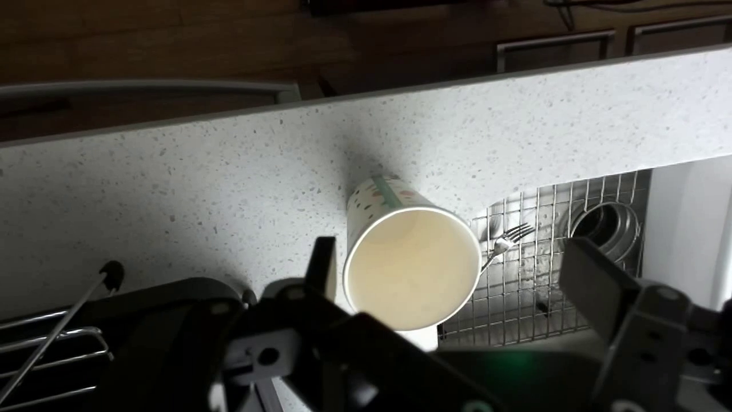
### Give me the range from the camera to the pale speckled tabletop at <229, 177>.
33.0cm

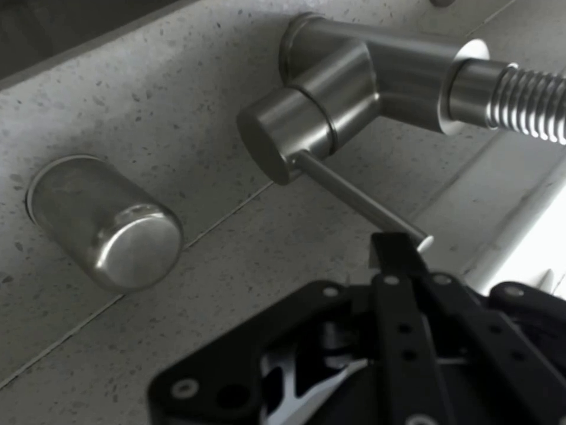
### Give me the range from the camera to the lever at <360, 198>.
18.8cm

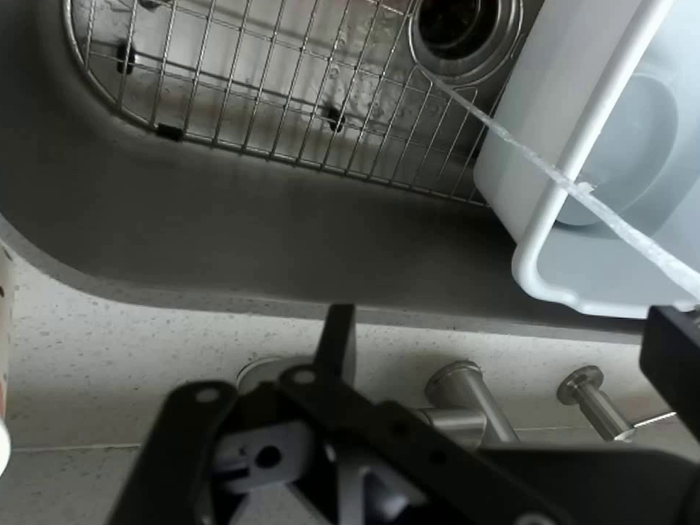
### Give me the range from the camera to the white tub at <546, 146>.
45.2cm

